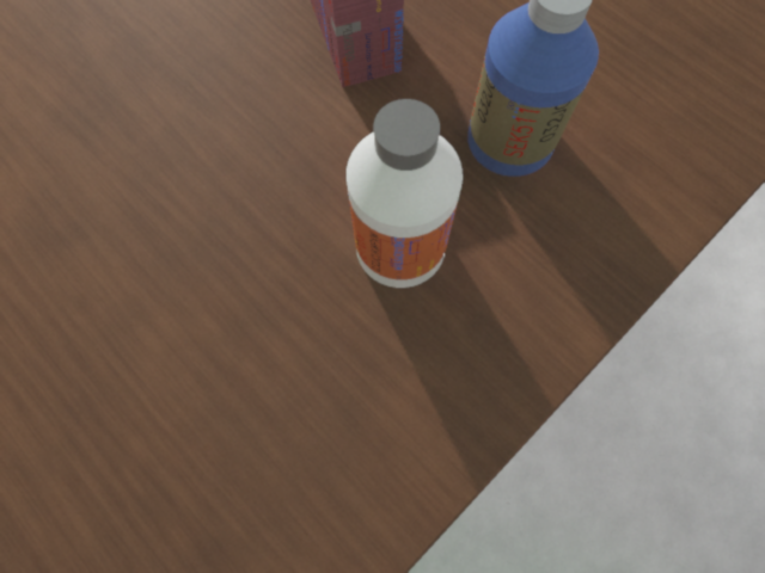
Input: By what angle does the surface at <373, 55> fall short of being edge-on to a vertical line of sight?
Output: About 0°.
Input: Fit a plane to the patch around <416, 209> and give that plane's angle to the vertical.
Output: About 33°.
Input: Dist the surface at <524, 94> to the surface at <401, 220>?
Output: About 11 centimetres.
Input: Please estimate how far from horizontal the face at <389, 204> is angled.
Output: About 57°.
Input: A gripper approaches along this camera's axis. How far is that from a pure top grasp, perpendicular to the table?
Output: About 19°.
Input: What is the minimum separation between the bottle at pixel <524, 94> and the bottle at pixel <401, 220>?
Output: About 5 centimetres.
